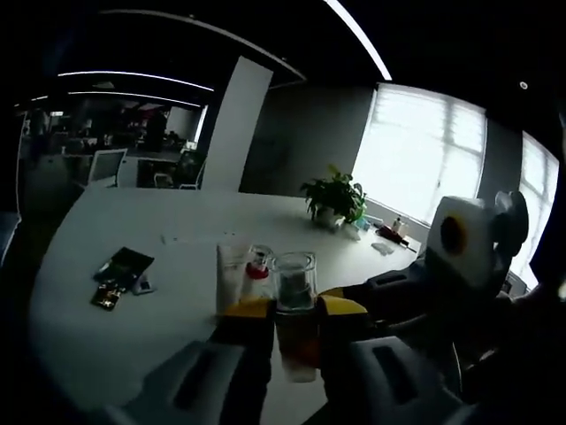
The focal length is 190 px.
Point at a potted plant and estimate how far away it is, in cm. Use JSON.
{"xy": [337, 198], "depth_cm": 103.0}
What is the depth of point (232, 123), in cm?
263.8
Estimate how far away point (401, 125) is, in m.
1.990
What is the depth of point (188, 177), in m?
1.966
